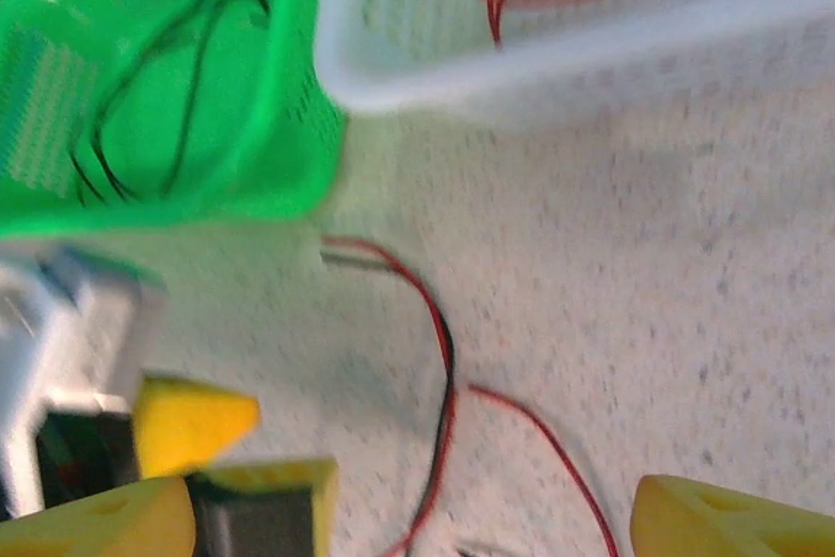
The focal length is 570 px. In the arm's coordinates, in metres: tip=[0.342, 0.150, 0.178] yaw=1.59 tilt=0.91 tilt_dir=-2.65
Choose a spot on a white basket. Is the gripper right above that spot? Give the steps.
White basket: pixel (722, 23)
Spot straight below the gripper: (622, 490)
Offset right in the image ≈ 0.062 m
Offset up in the image ≈ 0.117 m
Image right, in the arm's axes = (cos(yaw), sin(yaw)) = (cos(1.59), sin(1.59)) = (-0.019, 1.000)
Image up, in the arm's axes = (-sin(yaw), cos(yaw)) = (-1.000, -0.019)
Move = offset right × image right + offset up × image up = 0.062 × (-0.019, 1.000) + 0.117 × (-1.000, -0.019) = (-0.118, 0.060) m
New position = tip + move = (0.342, 0.150) + (-0.118, 0.060) = (0.224, 0.210) m
Distance to move = √((-0.118)² + 0.060²) = 0.132 m
Lined up (within 0.02 m)? 0.132 ≥ 0.02, so no
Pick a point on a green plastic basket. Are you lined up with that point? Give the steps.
Green plastic basket: pixel (220, 130)
Spot straight below the gripper: (622, 490)
Offset right in the image ≈ -0.252 m
Offset up in the image ≈ 0.256 m
Image right, in the arm's axes = (cos(yaw), sin(yaw)) = (cos(1.59), sin(1.59)) = (-0.019, 1.000)
Image up, in the arm's axes = (-sin(yaw), cos(yaw)) = (-1.000, -0.019)
Move = offset right × image right + offset up × image up = -0.252 × (-0.019, 1.000) + 0.256 × (-1.000, -0.019) = (-0.251, -0.257) m
New position = tip + move = (0.342, 0.150) + (-0.251, -0.257) = (0.091, -0.107) m
Distance to move = √((-0.251)² + (-0.257)²) = 0.359 m
Lined up (within 0.02 m)? 0.359 ≥ 0.02, so no
